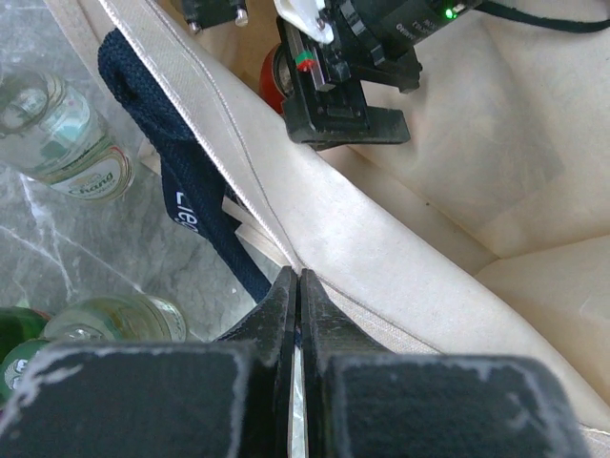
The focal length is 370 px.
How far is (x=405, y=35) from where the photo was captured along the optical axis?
17.6 cm

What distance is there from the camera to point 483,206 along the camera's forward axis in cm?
30.8

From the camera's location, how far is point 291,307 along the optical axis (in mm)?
104

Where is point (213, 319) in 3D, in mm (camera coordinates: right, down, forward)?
(-77, 75, 320)

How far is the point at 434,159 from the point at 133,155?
0.864 ft

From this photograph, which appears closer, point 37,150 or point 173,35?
point 173,35

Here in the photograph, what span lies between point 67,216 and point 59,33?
0.18 metres

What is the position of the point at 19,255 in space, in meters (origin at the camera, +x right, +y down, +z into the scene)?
(-0.243, 0.020, 0.315)

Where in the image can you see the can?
(272, 76)

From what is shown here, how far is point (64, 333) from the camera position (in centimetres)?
17.6

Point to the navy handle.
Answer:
(191,210)

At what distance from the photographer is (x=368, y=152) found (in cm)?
34.3

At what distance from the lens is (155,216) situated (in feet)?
1.09

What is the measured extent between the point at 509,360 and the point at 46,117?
0.832ft

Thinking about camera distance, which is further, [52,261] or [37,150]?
[52,261]

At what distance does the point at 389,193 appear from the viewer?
34.7 centimetres

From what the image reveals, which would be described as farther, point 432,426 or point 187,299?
point 187,299

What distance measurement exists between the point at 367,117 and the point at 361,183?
5.71 inches

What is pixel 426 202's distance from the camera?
347 mm
